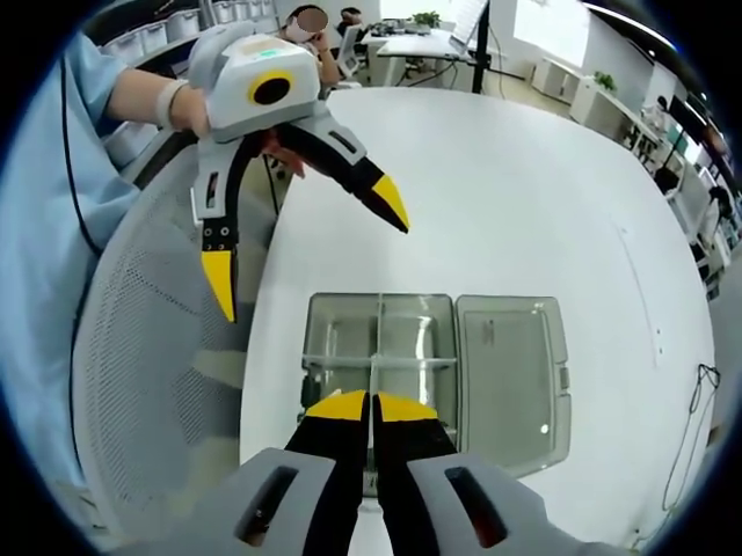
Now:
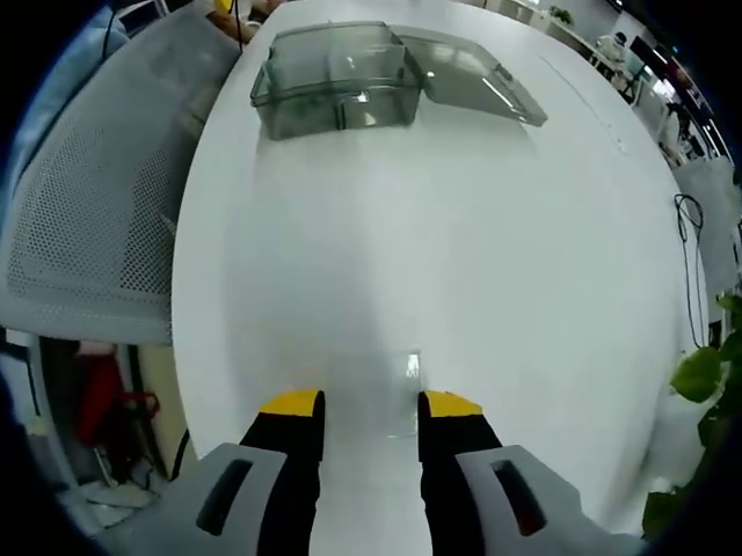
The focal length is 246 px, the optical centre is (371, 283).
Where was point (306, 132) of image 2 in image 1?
hidden
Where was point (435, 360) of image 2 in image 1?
out of view
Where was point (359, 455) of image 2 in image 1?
out of view
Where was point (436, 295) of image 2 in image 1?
out of view
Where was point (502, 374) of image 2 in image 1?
out of view
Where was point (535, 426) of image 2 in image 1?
out of view
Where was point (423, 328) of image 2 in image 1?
out of view
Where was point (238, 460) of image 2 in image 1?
on the gripper
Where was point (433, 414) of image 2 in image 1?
on the gripper
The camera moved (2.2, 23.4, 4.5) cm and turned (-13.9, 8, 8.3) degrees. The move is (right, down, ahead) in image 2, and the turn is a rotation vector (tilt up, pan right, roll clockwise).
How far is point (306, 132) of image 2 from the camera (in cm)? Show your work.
Match in image 1: hidden, so can't triangulate
Depth by eye: about 14.9 cm
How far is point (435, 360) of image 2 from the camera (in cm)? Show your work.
Match in image 1: out of view, so can't triangulate
Depth by eye: about 12.4 cm
